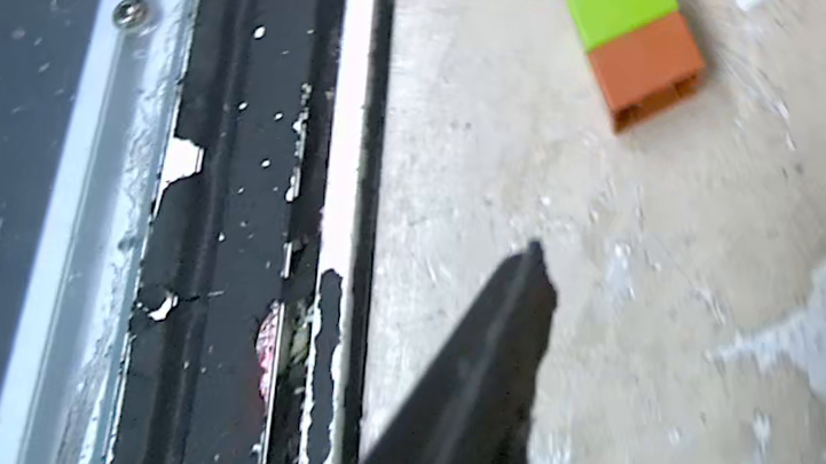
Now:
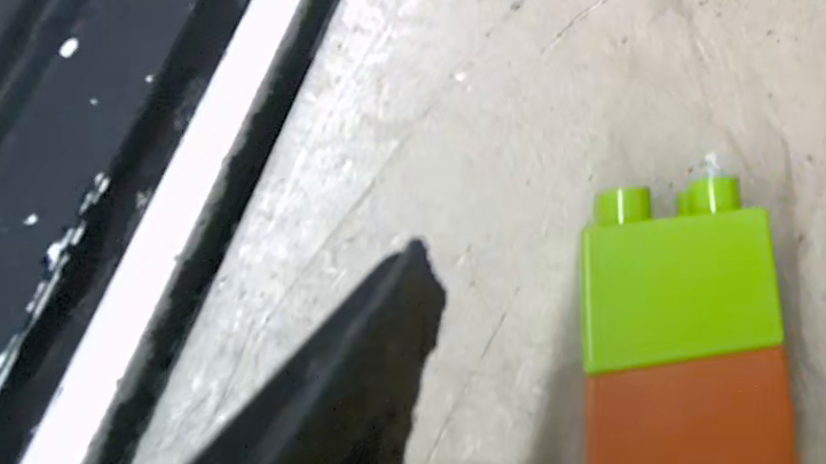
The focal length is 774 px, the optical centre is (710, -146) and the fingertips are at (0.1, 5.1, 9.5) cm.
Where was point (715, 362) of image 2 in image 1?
[650, 25]
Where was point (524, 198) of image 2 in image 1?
[538, 18]
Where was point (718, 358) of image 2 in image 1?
[651, 23]
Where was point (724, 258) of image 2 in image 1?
out of view
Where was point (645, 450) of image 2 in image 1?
[628, 75]
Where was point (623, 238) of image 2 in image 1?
out of view
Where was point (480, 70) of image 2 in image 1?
out of view
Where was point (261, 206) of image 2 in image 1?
[396, 69]
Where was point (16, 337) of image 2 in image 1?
[296, 168]
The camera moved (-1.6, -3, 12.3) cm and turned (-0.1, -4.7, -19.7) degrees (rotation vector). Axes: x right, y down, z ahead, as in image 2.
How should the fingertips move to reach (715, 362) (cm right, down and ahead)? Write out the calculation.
Match in image 1: (650, 25)
Lens distortion: small
With the camera's turn undone = (650, 25) rotated by (0.1, 4.7, 19.7) degrees = (659, 3)
Shift in y = 3 − 362 = -359 px
Pixels from centre = 3 − (-146) = 149 px
Depth = (focal length × move down − pixels from centre × move ahead) ÷ shift = (774 × (-3) − 149 × 12.3) ÷ (-359) = (-2322 − 1832.7) ÷ (-359) = -4154.7 ÷ (-359) = 11.6 cm
Right of the camera ≈ 0.1 cm
Down from the camera ≈ 7.1 cm
Offset = (right, down, depth) − fingertips = (0.1, 7.1, 11.6) − (0.1, 5.1, 9.5) = (0.0, 2.0, 2.1) cm
Between the fingers? no
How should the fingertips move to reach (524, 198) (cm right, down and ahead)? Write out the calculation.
Match in image 1: (538, 18)
Lens distortion: small
With the camera's turn undone = (538, 18) rotated by (0.1, 4.7, 19.7) degrees = (559, -42)
Shift in y = -42 − 198 = -240 px
Pixels from centre = -42 − (-146) = 104 px
Depth = (focal length × move down − pixels from centre × move ahead) ÷ shift = (774 × (-3) − 104 × 12.3) ÷ (-240) = (-2322 − 1279.2) ÷ (-240) = -3601.2 ÷ (-240) = 15.0 cm
Right of the camera ≈ -3.6 cm
Down from the camera ≈ 6.2 cm
Offset = (right, down, depth) − fingertips = (-3.6, 6.2, 15.0) − (0.1, 5.1, 9.5) = (-3.7, 1.1, 5.5) cm
Between the fingers? no
